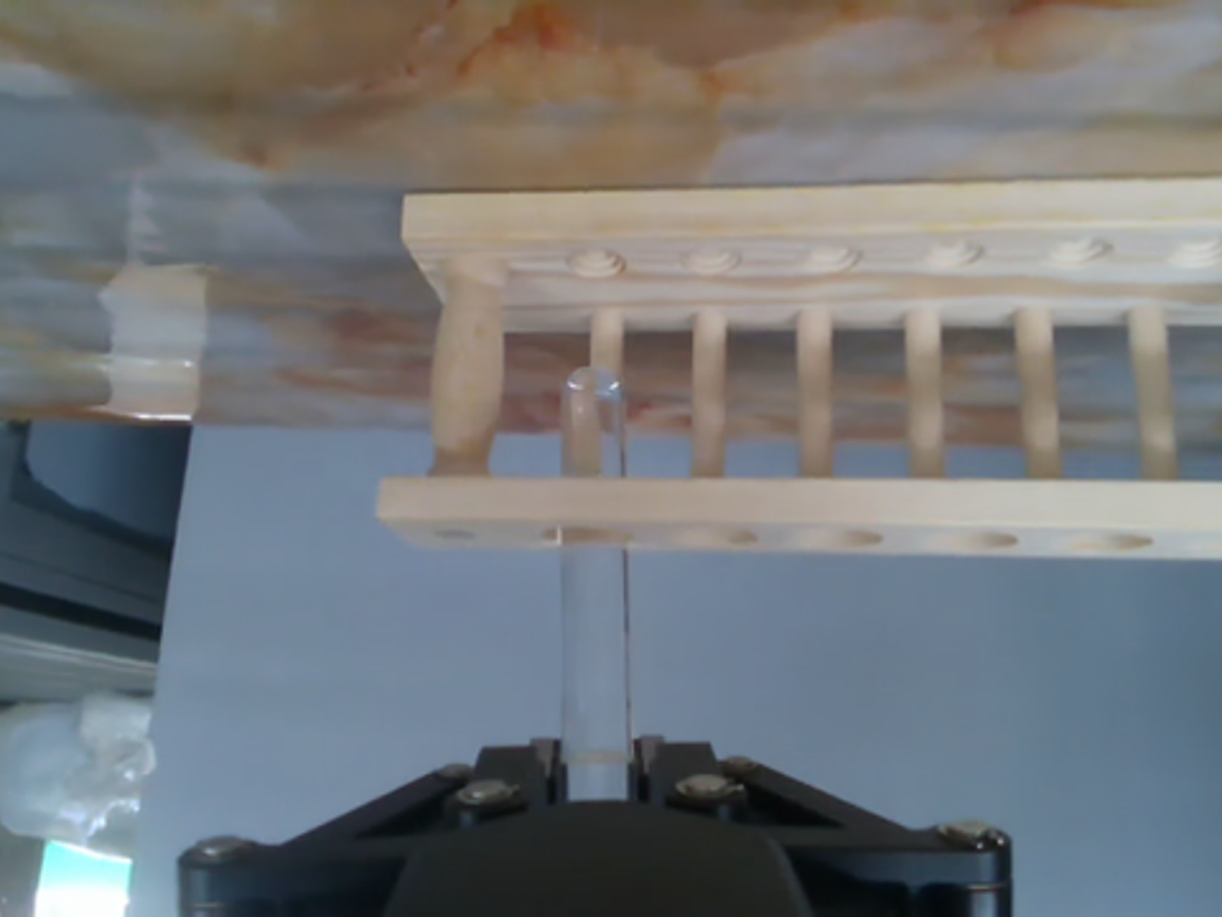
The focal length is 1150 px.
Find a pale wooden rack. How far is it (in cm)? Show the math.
Location: (1027, 255)
Edges: (902, 187), (902, 554)
Size in the image = 554 - 187 = 367 px
Real size ~ 8.3 cm
Distance from the camera = focal length * real size / size in the image = 1150 * 8.3 / 367 = 26.0 cm
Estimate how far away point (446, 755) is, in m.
0.598
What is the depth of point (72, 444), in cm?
67.8
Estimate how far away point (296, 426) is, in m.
0.476
